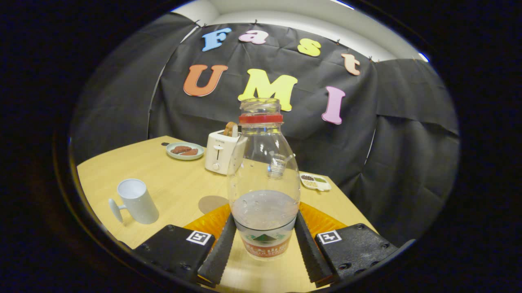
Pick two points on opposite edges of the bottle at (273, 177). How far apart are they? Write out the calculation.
Actual size ≈ 5.6 cm
Edges: (227, 181), (299, 176)
Size in the image = √((299 − 227)² + (181 − 176)²) = 72 px
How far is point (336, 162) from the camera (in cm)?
85.6
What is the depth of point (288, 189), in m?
0.09
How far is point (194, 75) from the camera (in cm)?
72.8
